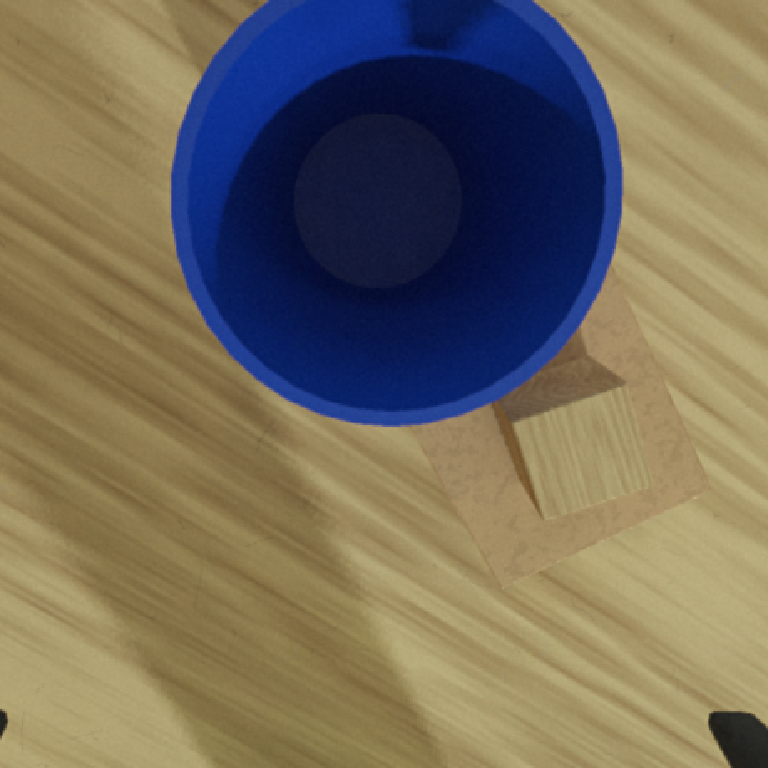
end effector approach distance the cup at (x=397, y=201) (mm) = 123
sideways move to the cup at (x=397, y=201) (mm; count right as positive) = +12
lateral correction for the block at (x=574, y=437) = right
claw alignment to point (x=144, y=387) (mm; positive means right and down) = (-66, -14)
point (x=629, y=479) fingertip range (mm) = 101
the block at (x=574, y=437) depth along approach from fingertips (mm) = 74
